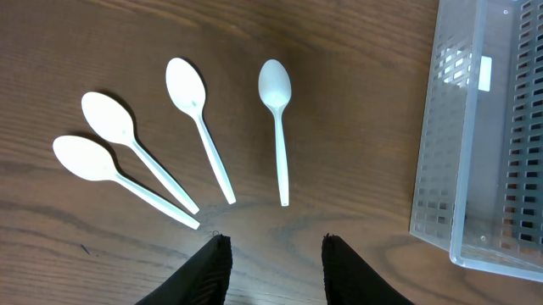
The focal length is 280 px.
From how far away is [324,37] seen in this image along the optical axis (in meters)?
0.332

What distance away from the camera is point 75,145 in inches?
11.24

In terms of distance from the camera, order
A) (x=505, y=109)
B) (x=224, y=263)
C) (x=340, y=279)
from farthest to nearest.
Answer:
(x=505, y=109)
(x=224, y=263)
(x=340, y=279)

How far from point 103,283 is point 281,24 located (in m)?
0.346

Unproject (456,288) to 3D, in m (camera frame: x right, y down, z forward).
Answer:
(0.210, 0.156, 0.313)

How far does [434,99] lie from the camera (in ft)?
1.041

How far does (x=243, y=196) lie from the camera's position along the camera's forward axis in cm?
30.4

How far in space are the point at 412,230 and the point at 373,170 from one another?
3.12 inches

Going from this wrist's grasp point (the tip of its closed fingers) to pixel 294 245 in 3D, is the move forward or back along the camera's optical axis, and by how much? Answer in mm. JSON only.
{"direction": "forward", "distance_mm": 207}

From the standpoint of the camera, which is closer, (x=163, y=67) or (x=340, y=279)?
(x=340, y=279)

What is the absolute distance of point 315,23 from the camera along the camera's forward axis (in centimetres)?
33.3

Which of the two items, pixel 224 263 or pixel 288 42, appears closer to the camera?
pixel 224 263

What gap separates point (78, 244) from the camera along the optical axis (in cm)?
28.4

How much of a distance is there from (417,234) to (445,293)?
0.268ft

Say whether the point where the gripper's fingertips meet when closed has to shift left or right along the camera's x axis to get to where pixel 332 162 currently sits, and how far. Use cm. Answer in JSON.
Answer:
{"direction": "right", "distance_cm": 6.8}

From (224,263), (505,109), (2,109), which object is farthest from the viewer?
(505,109)

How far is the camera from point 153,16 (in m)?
0.317

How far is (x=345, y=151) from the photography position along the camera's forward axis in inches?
12.55

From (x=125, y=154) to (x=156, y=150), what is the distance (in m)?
0.033

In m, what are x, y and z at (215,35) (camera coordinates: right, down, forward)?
(-0.068, -0.138, 0.321)

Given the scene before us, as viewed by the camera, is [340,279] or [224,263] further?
[224,263]

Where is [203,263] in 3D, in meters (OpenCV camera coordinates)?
(-0.018, 0.029, 0.071)

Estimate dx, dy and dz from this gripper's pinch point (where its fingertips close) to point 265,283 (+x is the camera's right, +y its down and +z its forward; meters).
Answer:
(-0.008, 0.107, 0.201)

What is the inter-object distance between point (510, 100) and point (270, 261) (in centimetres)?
34.8

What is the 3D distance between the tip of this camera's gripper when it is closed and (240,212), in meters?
0.212

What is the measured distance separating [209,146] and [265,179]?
7.3 centimetres

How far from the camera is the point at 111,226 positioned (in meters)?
0.289
